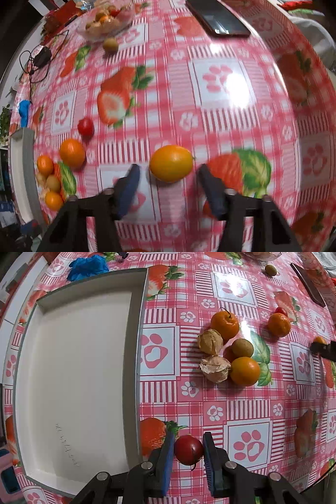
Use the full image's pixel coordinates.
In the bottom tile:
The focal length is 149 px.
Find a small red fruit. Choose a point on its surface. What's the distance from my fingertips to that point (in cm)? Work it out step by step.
Where the fingertips would meet: at (187, 439), depth ≈ 13.1 cm
Small red fruit: at (188, 450), depth ≈ 10.3 cm
Ahead = object depth - fingertip depth = 10.3 - 13.1 = -2.8 cm
Right of the fingertips ≈ 0.1 cm
Down from the fingertips ≈ 0.1 cm
Straight-line distance = √(ahead² + right² + down²) = √((-2.8)² + 0.1² + 0.1²) = 2.8 cm
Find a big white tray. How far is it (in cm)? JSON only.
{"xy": [71, 380], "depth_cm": 14.5}
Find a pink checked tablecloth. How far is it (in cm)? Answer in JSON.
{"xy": [240, 404], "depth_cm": 17.8}
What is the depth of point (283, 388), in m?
0.189
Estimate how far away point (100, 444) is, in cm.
14.9
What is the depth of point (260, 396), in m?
0.183
